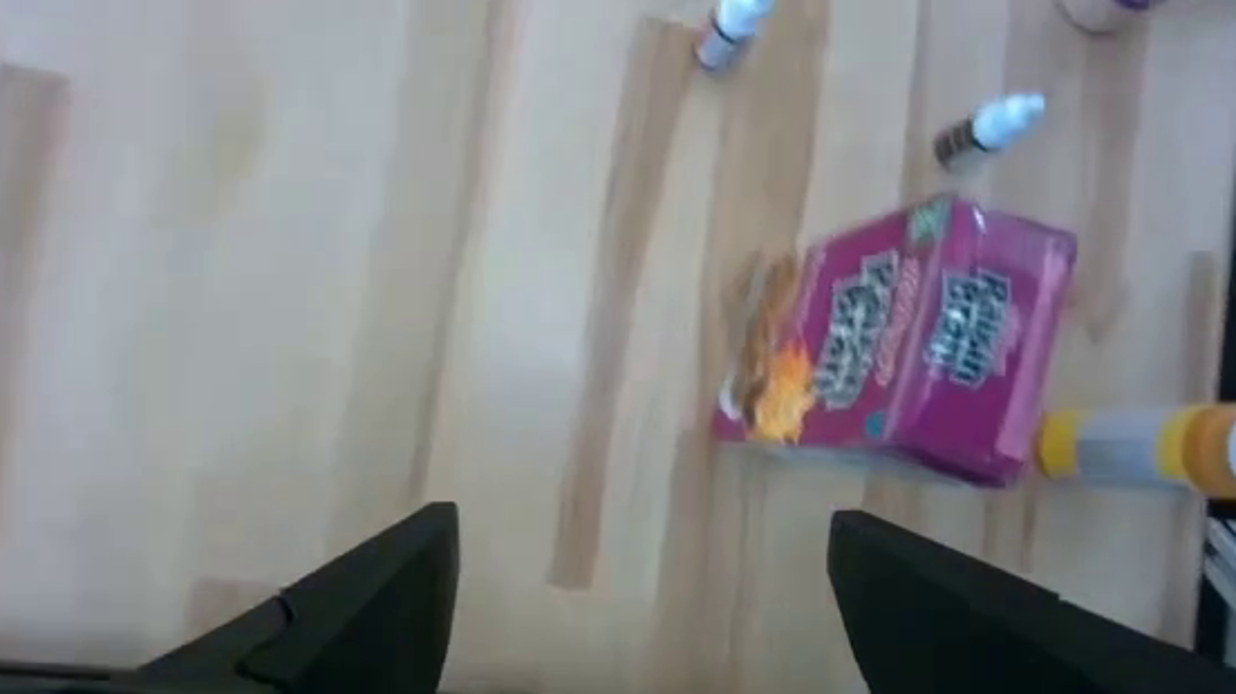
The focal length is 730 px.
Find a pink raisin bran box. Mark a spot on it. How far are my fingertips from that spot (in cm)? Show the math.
Where the fingertips would meet: pixel (649, 537), depth ≈ 11.0 cm
Pink raisin bran box: pixel (896, 339), depth ≈ 18.9 cm
Forward = object depth - fingertip depth = 18.9 - 11.0 = 7.9 cm
Right of the fingertips ≈ 7.2 cm
Down from the fingertips ≈ -3.8 cm
Total distance = sqrt(forward^2 + right^2 + down^2) = sqrt(7.9^2 + 7.2^2 + (-3.8)^2) = 11.3 cm
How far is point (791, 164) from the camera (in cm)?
28.5
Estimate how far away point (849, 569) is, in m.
0.101
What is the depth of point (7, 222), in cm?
23.0
